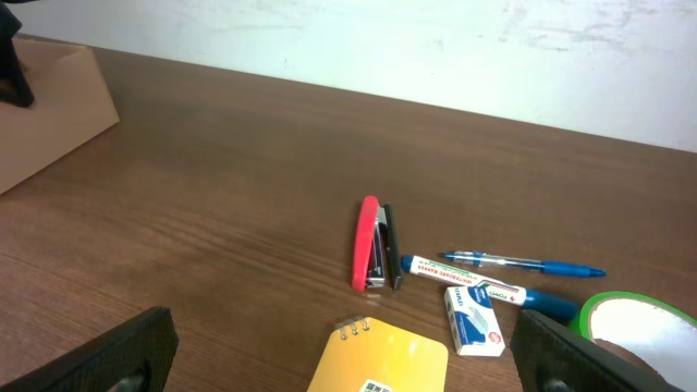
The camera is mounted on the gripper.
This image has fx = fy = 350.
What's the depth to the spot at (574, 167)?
Its depth is about 18.2 inches.

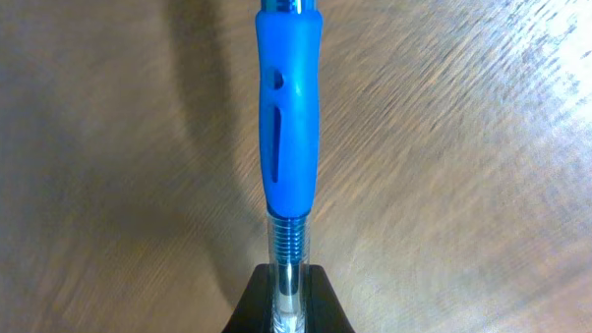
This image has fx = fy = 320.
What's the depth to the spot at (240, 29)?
Its depth is about 3.2 inches.

